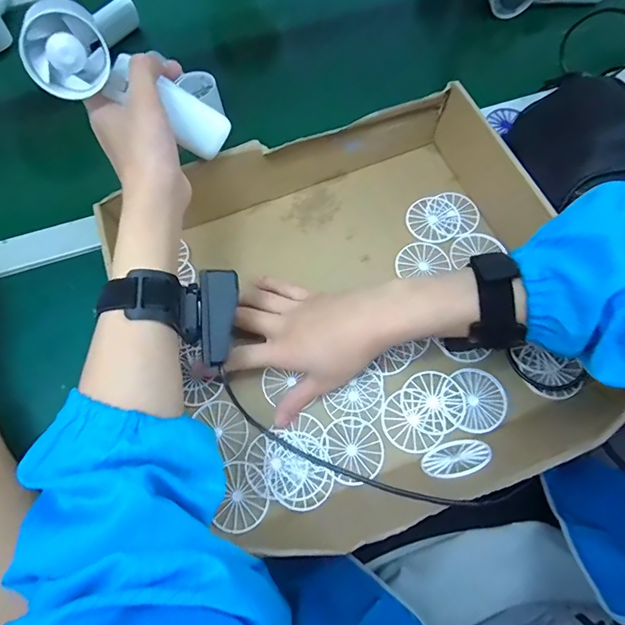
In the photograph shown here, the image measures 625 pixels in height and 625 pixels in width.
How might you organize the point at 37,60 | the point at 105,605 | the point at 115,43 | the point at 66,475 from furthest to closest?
the point at 115,43 → the point at 37,60 → the point at 66,475 → the point at 105,605

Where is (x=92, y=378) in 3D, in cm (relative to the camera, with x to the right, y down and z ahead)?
(-13.6, 4.0, 26.4)

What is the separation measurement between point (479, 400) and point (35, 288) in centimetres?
42.9

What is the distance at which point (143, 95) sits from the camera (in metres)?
0.294

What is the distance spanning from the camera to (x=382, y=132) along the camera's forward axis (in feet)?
1.434

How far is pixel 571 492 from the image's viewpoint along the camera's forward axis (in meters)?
0.418

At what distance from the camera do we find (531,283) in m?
0.294

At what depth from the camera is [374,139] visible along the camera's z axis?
1.443 feet

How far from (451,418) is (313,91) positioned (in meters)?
0.639

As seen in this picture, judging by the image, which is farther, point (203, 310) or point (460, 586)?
point (460, 586)

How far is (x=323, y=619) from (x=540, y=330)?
0.267 meters

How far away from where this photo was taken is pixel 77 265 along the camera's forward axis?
446 millimetres

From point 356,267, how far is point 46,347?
0.310 metres

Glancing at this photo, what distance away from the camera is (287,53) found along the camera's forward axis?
72.2 centimetres

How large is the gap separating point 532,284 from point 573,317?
0.103 ft

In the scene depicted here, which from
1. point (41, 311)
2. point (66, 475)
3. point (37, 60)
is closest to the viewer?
point (66, 475)

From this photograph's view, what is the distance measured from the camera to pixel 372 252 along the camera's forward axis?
0.431 meters

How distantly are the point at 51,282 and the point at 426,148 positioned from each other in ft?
1.368

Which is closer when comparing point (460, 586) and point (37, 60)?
point (37, 60)

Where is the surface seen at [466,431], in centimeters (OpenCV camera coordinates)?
(12.2, 9.4, 36.3)

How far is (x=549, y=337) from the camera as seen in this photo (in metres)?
0.294

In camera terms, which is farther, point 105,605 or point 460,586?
point 460,586

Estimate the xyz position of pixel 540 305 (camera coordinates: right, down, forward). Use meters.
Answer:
(0.145, -0.005, 0.289)
